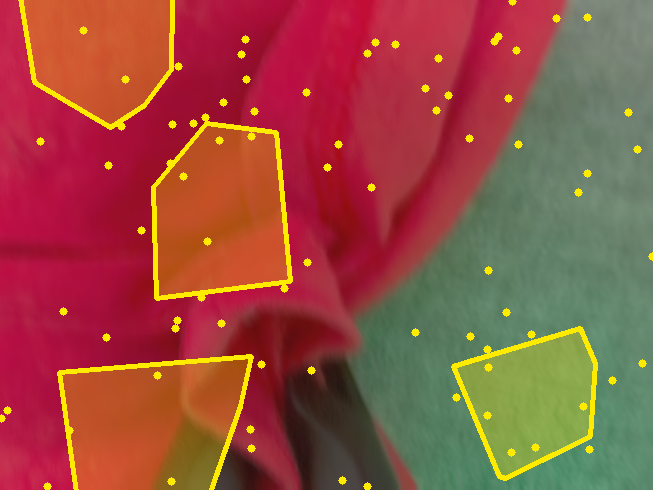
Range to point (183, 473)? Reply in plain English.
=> Point (183, 473) sits about 2.5 inches away.
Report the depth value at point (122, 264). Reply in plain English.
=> Estimated at 3.3 inches.
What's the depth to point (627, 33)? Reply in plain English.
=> Estimated at 3.1 inches.
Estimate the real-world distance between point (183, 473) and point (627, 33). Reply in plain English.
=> 3.1 inches or so.
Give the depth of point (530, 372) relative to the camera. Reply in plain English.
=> Close to 3.5 inches.
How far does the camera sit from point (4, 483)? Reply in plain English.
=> About 3.7 inches.
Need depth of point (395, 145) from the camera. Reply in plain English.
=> It's about 2.9 inches away.
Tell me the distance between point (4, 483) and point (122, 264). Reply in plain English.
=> approx 1.8 inches
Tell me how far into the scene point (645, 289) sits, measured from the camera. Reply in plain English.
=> Depth: 3.4 inches.
